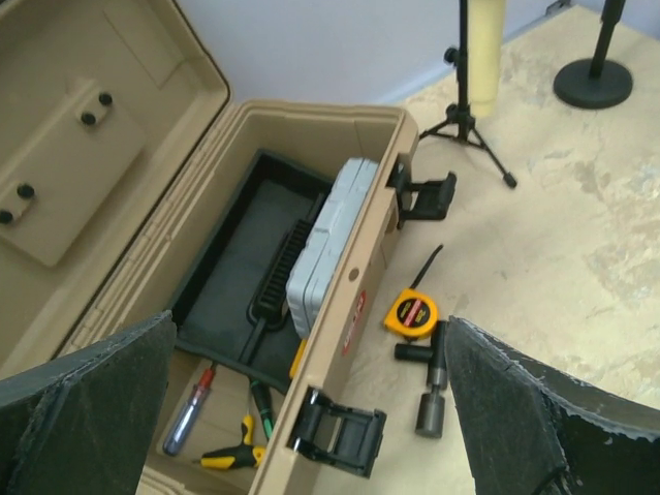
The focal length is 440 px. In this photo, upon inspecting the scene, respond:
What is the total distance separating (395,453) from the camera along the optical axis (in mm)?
468

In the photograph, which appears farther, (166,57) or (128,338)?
(166,57)

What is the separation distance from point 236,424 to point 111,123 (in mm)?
360

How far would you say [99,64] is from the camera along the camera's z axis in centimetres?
45.4

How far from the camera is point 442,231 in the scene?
60.6 centimetres

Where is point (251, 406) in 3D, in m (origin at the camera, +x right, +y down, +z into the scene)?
(-0.094, 0.189, 0.527)

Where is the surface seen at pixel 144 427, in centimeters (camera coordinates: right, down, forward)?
(-5.1, 4.9, 12.1)

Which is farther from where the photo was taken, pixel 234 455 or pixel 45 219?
pixel 234 455

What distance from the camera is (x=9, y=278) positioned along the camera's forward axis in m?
0.40

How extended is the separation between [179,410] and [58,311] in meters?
0.19

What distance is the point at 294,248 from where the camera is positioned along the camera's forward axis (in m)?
0.54

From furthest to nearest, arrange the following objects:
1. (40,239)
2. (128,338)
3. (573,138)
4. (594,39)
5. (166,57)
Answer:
1. (594,39)
2. (573,138)
3. (166,57)
4. (40,239)
5. (128,338)

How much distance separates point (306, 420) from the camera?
352 mm

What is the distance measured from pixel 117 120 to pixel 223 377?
0.32m

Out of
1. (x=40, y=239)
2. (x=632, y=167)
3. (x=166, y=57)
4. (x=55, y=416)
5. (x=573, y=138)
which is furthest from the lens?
(x=573, y=138)

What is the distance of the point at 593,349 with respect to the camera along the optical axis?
0.48 metres

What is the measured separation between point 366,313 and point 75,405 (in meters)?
0.46

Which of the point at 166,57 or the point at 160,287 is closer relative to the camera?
the point at 160,287

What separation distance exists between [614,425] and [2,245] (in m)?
0.47

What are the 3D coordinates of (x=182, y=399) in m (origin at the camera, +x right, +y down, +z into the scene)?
(-0.182, 0.187, 0.545)

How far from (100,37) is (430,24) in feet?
1.68

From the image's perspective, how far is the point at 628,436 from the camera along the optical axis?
58 mm

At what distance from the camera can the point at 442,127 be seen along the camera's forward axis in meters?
0.65
